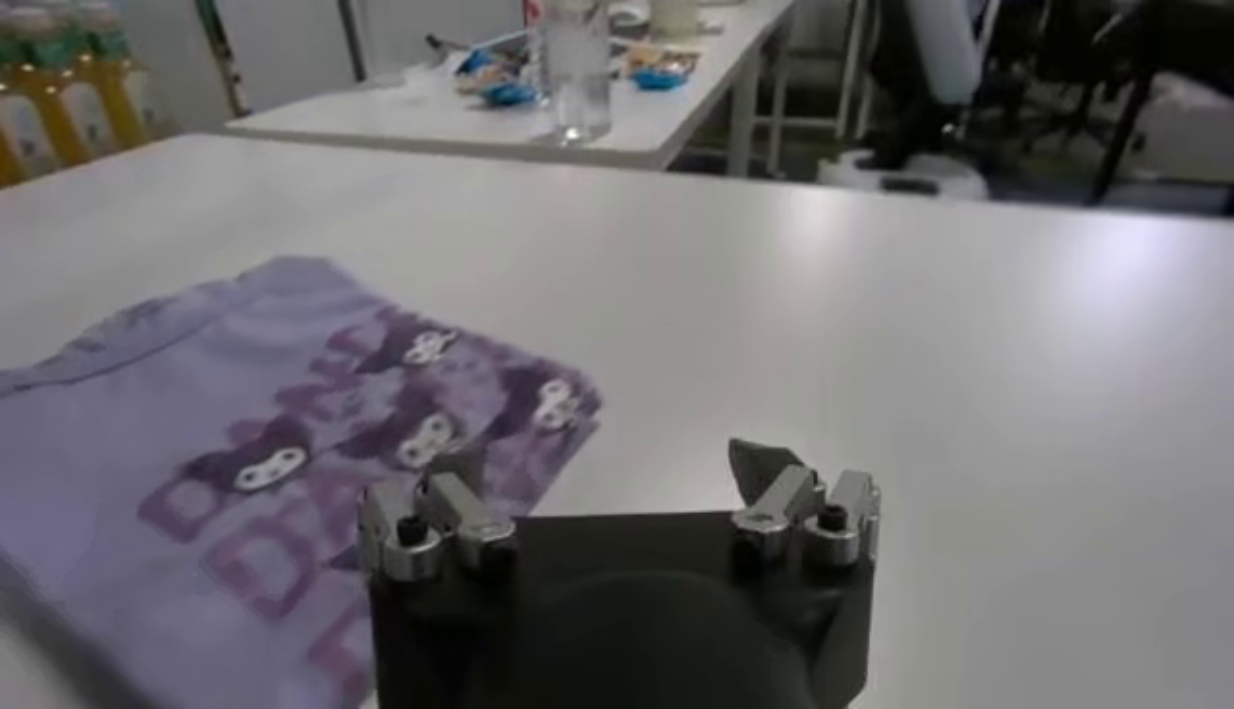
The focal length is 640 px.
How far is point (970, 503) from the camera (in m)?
0.269
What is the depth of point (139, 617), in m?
0.224
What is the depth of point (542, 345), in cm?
37.8
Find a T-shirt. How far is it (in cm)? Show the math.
Location: (270, 434)
Edge pixels: (78, 651), (388, 303)
Size in the image = √((388 − 78)² + (651 − 303)²) = 466 px
Real size ≈ 23.8 cm
Distance from the camera = focal length × real size / size in the image = 640 × 23.8 / 466 = 32.7 cm
